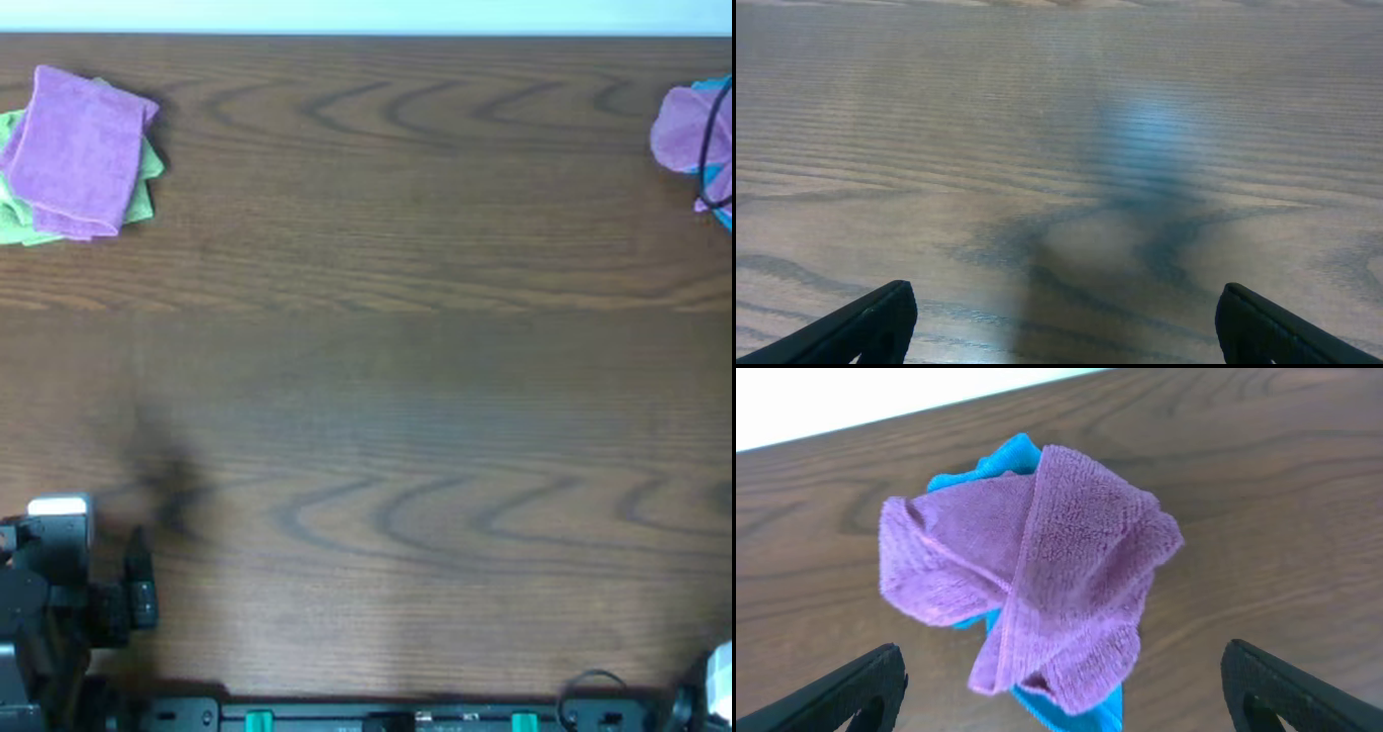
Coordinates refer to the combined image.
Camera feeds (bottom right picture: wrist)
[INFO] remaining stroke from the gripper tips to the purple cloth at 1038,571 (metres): 0.082
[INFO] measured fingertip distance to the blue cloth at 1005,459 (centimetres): 15.3
